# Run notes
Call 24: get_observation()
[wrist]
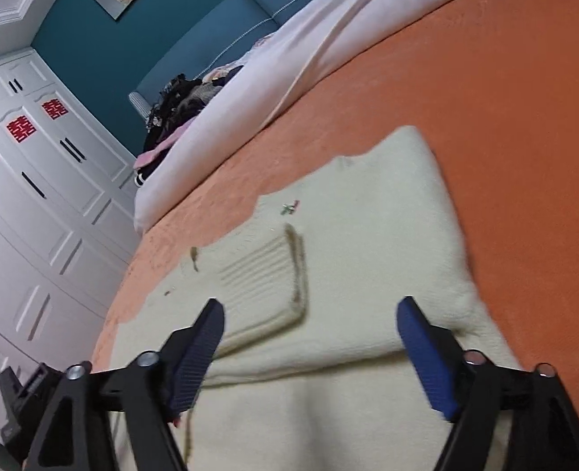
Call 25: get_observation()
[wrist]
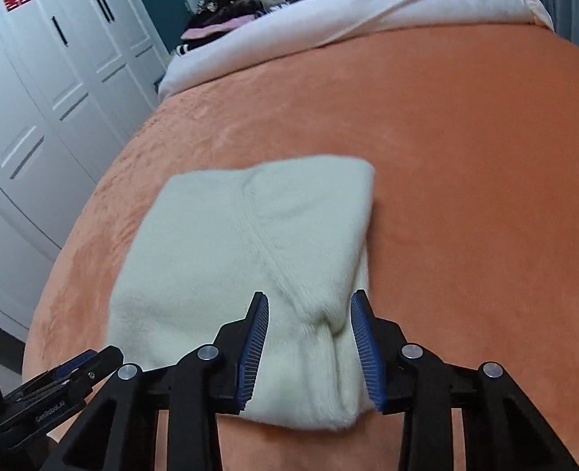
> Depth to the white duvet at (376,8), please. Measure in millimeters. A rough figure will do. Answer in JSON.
{"result_mm": 666}
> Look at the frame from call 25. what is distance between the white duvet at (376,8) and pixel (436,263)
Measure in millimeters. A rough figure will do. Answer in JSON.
{"result_mm": 911}
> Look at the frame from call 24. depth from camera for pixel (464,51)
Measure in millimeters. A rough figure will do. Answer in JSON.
{"result_mm": 294}
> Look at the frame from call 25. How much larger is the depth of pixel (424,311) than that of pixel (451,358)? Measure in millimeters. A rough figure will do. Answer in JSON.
{"result_mm": 34}
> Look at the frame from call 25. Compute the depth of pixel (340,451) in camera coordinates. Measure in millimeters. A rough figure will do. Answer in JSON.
{"result_mm": 183}
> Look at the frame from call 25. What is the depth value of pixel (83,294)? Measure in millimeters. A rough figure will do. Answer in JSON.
{"result_mm": 426}
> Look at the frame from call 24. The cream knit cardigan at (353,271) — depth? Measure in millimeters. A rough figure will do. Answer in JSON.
{"result_mm": 171}
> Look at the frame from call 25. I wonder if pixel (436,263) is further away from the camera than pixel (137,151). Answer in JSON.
{"result": false}
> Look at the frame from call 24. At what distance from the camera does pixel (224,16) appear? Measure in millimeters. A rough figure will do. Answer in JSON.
{"result_mm": 1181}
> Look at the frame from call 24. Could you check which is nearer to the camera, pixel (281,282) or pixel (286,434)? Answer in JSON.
{"result": "pixel (286,434)"}
